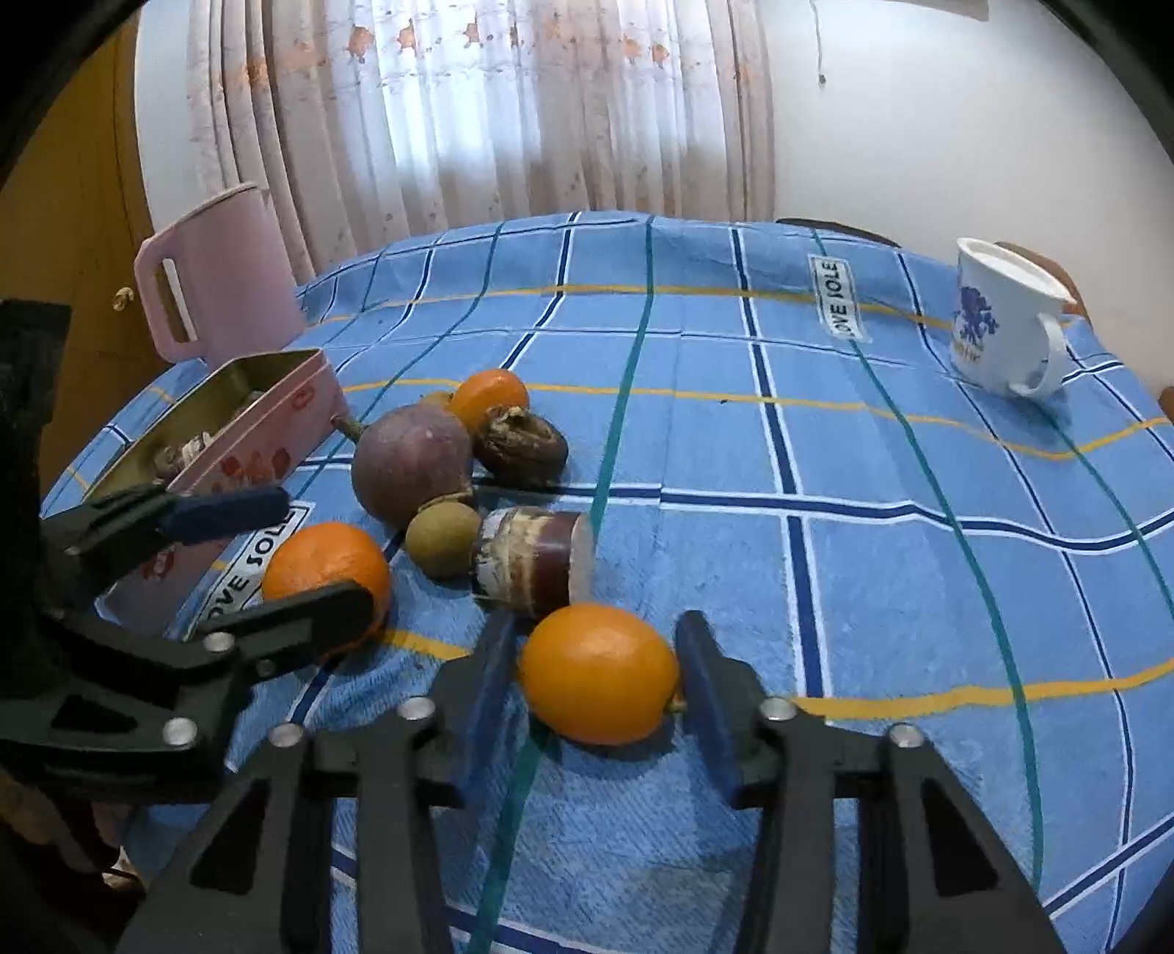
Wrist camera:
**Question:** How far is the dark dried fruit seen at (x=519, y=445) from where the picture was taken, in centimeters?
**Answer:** Roughly 17.0cm

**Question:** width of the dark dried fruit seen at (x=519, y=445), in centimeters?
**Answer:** Roughly 3.7cm

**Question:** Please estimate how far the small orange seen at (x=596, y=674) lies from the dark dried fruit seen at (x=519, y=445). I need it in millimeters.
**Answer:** Roughly 101mm

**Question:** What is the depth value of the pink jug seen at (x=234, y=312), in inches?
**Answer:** Roughly 13.7in

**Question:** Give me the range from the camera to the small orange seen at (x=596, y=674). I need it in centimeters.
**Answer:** Roughly 9.4cm

